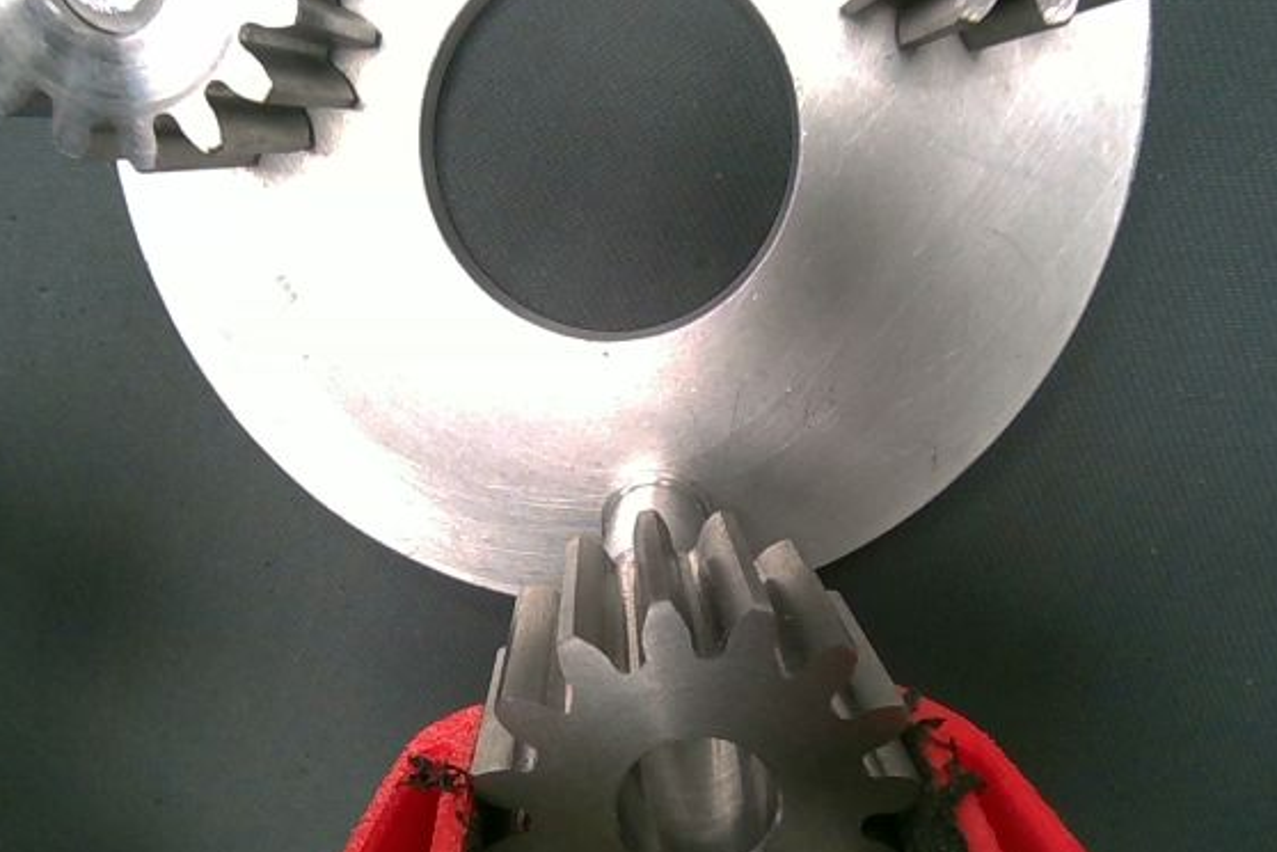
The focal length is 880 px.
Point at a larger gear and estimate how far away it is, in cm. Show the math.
Pixel: (630, 697)
Endpoints: (490, 702), (914, 792)
Size in pixels = sqrt((914 - 490)**2 + (792 - 702)**2) = 433 px
Actual size ~ 3.9 cm
Distance from the camera = focal length * actual size / size in pixels = 880 * 3.9 / 433 = 7.9 cm
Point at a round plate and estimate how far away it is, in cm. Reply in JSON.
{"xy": [914, 294], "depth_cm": 12.3}
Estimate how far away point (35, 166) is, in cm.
13.0
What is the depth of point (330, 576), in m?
0.153
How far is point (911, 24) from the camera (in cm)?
10.5
